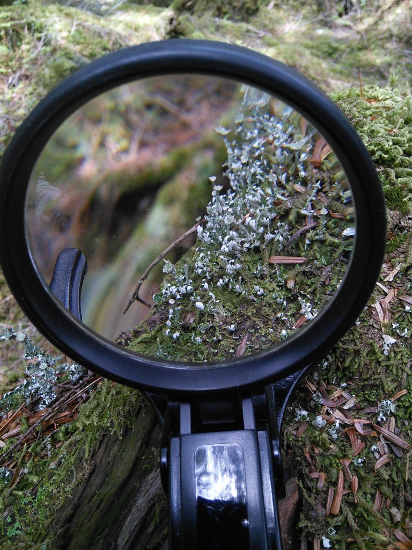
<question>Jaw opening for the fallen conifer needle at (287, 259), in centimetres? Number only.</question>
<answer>0.2</answer>
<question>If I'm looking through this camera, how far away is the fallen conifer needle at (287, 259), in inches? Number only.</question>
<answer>6.4</answer>
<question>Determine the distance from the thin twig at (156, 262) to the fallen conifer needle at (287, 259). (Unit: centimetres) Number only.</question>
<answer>4.4</answer>
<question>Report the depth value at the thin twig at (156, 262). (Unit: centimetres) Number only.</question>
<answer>18.2</answer>
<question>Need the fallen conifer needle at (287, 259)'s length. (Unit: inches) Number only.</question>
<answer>0.4</answer>
